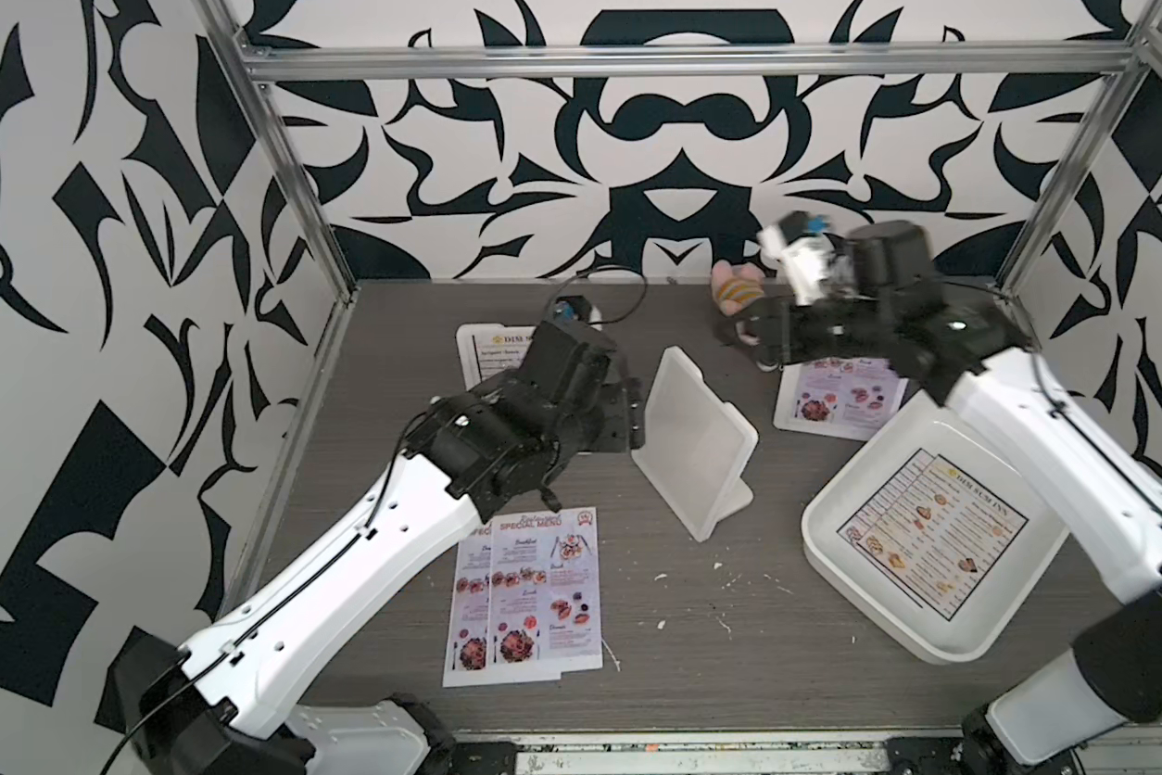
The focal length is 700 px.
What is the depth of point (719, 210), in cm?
116.5
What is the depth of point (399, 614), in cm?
87.2
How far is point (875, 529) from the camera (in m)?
0.933
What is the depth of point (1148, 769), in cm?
77.2
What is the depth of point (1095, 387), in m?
1.045
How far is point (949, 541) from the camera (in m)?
0.928
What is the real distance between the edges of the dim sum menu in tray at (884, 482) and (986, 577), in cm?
16.8
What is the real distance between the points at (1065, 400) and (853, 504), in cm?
48.6
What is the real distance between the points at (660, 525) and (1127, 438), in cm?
65.0
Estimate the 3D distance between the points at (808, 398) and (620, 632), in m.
0.409
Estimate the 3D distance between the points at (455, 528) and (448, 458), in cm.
4.8
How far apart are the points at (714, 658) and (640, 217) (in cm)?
68.5
